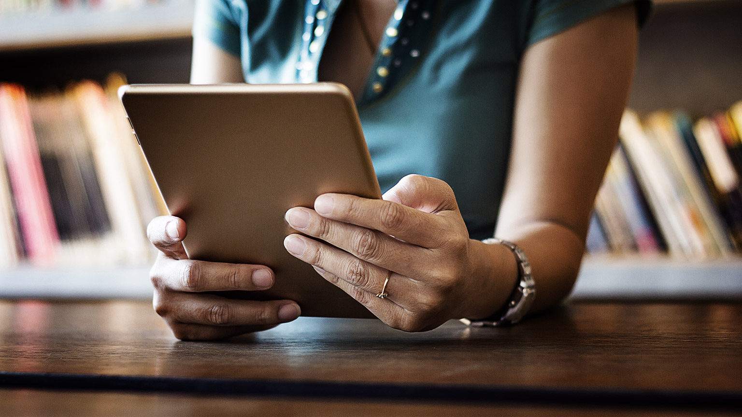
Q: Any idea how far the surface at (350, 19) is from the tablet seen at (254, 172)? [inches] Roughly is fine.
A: They're about 14in apart.
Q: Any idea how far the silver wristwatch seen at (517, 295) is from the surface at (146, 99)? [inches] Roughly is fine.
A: They're about 12in apart.
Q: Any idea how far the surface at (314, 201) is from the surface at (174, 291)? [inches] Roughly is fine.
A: They're about 6in apart.
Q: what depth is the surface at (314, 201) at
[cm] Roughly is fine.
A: About 49cm.
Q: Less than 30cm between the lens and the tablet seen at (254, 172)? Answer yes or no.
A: No
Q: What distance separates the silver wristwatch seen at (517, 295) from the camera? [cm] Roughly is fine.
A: Approximately 60cm.
